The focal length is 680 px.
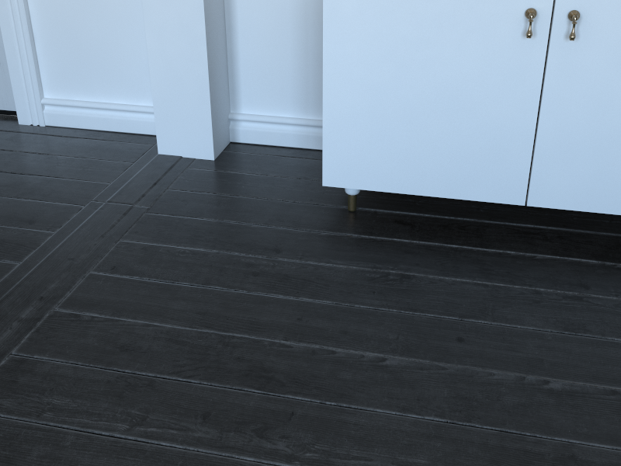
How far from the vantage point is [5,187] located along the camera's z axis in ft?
7.71

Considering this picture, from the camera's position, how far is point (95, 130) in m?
2.80

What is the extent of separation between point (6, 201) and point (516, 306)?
1626mm

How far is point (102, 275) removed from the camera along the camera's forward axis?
1.89m

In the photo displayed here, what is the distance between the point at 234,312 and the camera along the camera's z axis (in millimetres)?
1739

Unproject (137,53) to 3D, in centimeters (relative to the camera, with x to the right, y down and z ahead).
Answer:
(-67, -69, 261)

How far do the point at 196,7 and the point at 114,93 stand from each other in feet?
2.11

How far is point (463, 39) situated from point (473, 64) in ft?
0.24

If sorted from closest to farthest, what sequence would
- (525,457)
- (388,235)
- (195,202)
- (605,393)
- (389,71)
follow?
1. (525,457)
2. (605,393)
3. (389,71)
4. (388,235)
5. (195,202)

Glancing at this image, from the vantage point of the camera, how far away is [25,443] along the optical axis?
4.55ft

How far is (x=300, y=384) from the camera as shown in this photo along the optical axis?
4.97 feet

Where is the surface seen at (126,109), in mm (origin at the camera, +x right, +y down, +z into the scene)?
(-734, -495, 2716)

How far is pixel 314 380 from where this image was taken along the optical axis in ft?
5.01

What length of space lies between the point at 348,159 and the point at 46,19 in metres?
1.44

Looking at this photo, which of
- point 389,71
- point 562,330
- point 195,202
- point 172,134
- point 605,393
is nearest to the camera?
point 605,393

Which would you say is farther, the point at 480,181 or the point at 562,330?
the point at 480,181

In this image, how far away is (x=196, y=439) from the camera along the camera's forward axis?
1388 millimetres

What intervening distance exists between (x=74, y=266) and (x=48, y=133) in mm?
1074

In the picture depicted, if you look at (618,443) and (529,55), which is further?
(529,55)

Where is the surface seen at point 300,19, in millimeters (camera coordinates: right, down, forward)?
(-39, -769, 2400)

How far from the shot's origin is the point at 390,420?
1.42 m

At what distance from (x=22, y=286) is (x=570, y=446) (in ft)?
4.50

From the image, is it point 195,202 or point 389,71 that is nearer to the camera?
point 389,71
